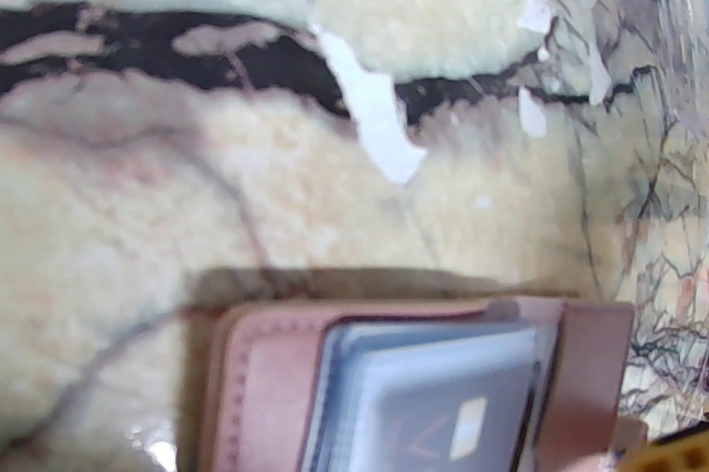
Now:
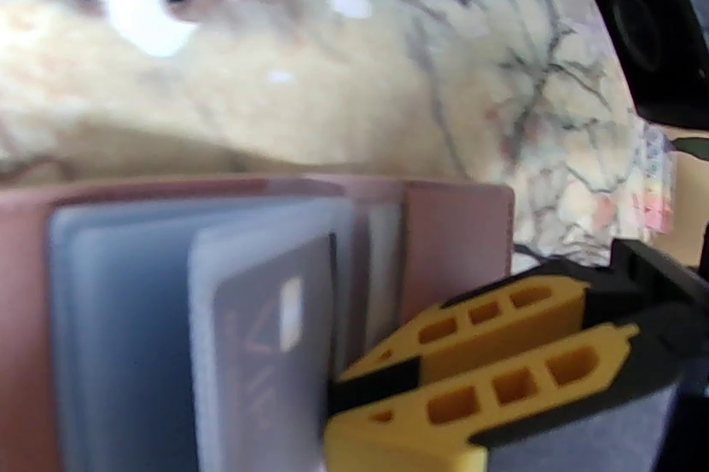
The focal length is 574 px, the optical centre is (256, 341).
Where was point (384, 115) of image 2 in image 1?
[549, 233]
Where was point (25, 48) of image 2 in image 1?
[288, 169]
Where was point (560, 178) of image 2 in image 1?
[659, 270]
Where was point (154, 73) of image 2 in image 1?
[394, 202]
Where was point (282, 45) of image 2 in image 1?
[487, 170]
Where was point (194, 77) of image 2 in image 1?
[422, 206]
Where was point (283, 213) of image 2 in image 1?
[494, 350]
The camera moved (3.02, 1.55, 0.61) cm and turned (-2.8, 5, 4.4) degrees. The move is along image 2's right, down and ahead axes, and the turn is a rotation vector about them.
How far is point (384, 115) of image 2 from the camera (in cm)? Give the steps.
In image 1: (549, 233)
Lens distortion: too large to triangulate
Estimated depth ≈ 12.9 cm
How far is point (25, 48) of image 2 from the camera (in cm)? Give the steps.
In image 1: (288, 169)
Lens distortion: too large to triangulate
Estimated depth ≈ 7.1 cm
